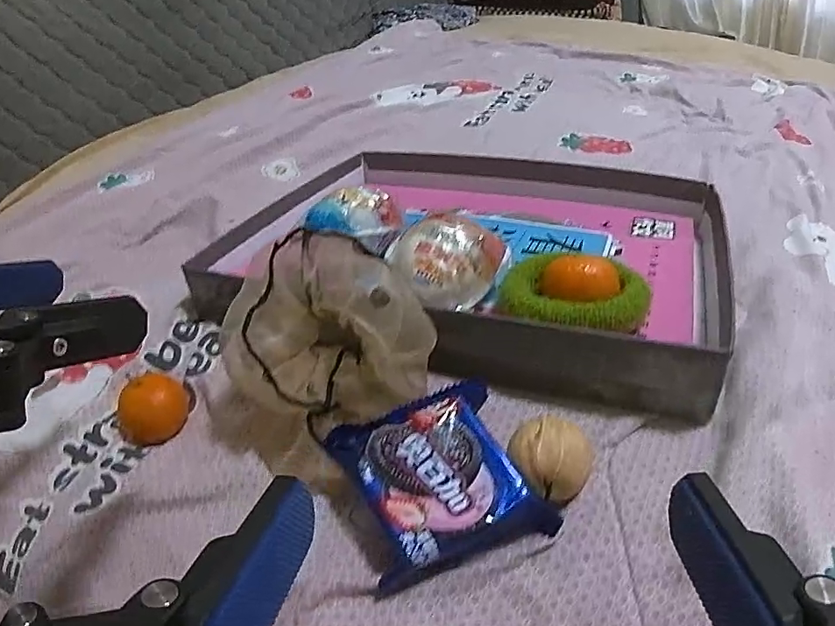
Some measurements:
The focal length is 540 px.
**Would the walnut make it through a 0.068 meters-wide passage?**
Yes.

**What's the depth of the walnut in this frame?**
0.192 meters.

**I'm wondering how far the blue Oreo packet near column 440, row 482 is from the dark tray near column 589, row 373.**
0.084 meters.

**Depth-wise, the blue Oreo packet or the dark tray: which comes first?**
The blue Oreo packet.

